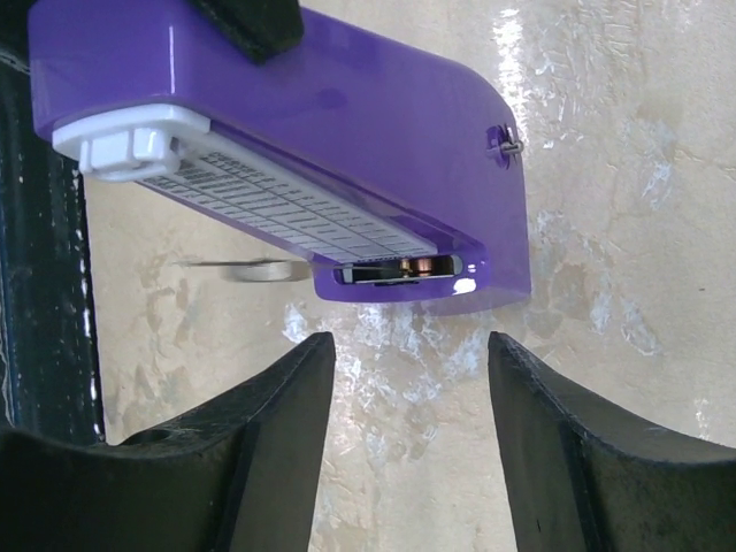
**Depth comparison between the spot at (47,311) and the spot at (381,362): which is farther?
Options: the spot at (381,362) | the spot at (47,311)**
the spot at (47,311)

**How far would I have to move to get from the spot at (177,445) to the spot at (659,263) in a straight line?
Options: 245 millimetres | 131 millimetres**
245 millimetres

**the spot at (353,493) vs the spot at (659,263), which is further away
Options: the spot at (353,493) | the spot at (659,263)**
the spot at (353,493)

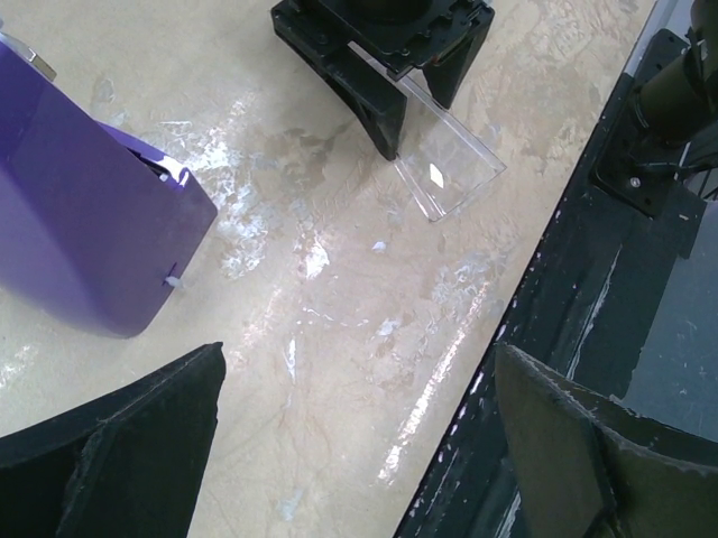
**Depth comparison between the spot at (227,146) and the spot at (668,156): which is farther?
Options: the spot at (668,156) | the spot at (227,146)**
the spot at (668,156)

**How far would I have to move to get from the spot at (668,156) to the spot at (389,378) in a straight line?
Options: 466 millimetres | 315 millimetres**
315 millimetres

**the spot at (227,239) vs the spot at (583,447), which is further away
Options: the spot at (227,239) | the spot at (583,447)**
the spot at (227,239)

